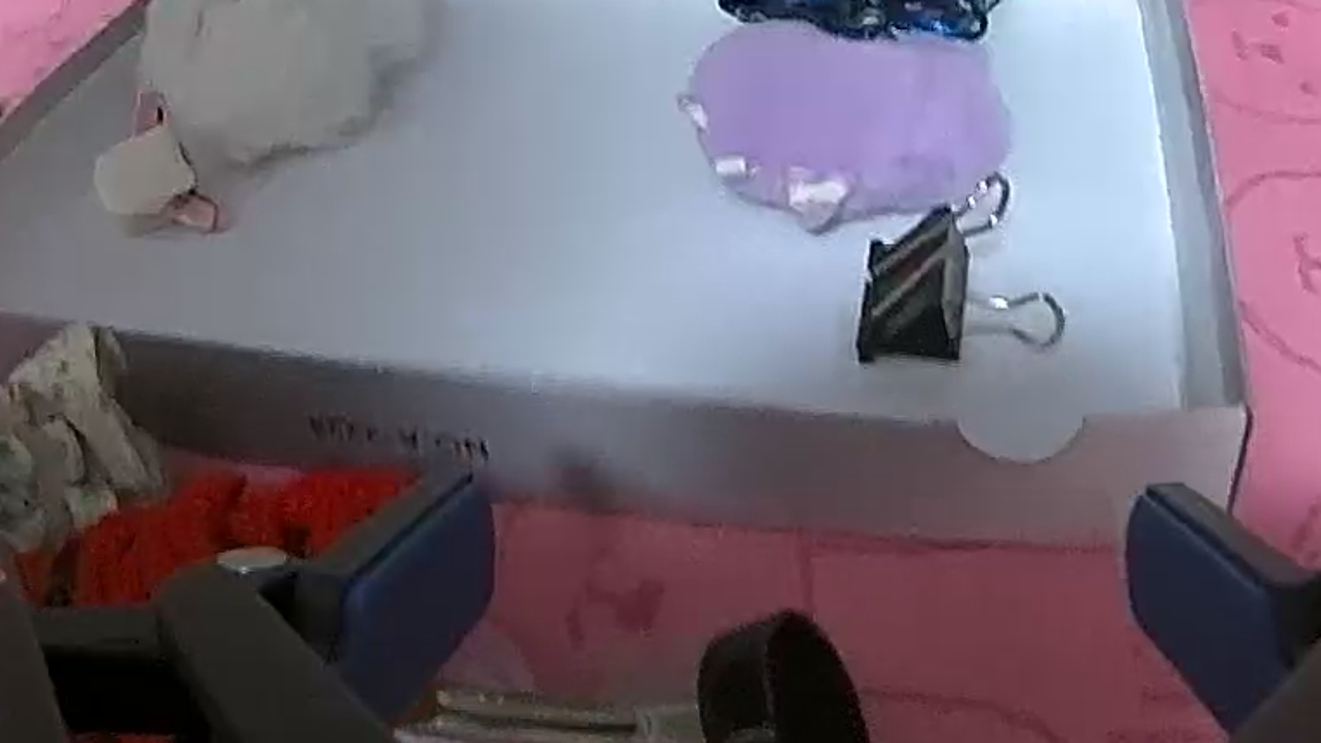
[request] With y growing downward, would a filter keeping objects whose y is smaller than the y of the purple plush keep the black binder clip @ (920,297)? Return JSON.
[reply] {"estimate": "no"}
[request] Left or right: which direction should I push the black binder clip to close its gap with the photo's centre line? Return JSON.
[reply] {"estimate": "left"}
